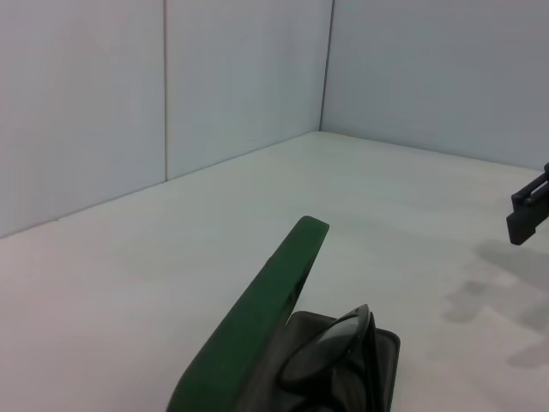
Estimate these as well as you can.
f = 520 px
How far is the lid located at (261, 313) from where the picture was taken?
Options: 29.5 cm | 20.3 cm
20.3 cm

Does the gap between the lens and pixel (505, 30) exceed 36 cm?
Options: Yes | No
Yes

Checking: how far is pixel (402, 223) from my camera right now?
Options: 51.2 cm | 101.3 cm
51.2 cm

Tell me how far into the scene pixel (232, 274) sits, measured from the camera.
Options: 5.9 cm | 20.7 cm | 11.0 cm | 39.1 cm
39.1 cm

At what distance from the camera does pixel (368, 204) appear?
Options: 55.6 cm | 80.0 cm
55.6 cm

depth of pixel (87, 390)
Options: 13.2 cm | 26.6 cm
26.6 cm

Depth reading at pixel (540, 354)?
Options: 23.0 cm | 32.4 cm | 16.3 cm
32.4 cm

